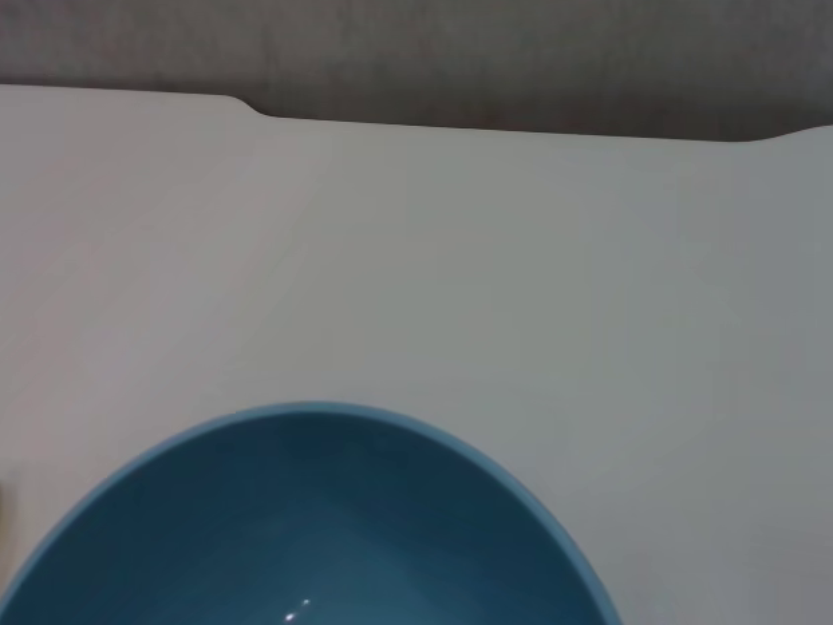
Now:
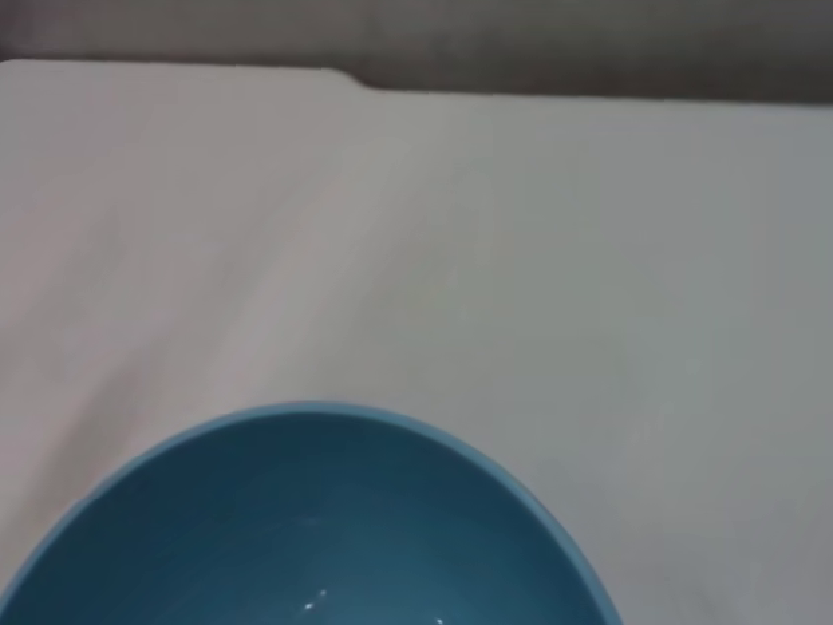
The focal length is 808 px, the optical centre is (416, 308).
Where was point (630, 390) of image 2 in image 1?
[493, 400]
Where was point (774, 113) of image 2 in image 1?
[638, 146]
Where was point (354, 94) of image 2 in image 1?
[248, 119]
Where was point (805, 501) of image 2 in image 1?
[646, 501]
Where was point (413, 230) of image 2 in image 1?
[296, 250]
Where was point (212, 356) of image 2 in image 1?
[84, 372]
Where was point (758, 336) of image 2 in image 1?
[612, 349]
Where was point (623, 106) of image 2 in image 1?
[502, 137]
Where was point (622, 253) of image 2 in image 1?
[493, 273]
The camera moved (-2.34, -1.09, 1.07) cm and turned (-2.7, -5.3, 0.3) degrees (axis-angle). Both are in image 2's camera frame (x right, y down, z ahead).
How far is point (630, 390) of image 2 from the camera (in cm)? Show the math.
Same point in image 1: (493, 400)
Lens distortion: small
With the camera's turn undone = (493, 400) rotated by (2.7, 5.3, -0.3) degrees = (569, 362)
Disparity in x = 569 - 630 = -61 px
Pixels from centre = 569 - 416 = 153 px
Depth = (focal length * move right - pixels from centre * move ahead) / disparity = (808 * (-2.34) - 153 * 1.07) / (-61) = (-1890.72 - 163.71) / (-61) = -2054.43 / (-61) = 33.7 cm
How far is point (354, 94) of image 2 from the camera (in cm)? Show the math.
Same point in image 1: (248, 119)
Lens distortion: small
With the camera's turn undone = (248, 119) rotated by (2.7, 5.3, -0.3) degrees = (322, 82)
Disparity in x = 322 - 354 = -32 px
Pixels from centre = 322 - 416 = -94 px
Depth = (focal length * move right - pixels from centre * move ahead) / disparity = (808 * (-2.34) - (-94) * 1.07) / (-32) = (-1890.72 - (-100.58)) / (-32) = -1790.14 / (-32) = 55.9 cm
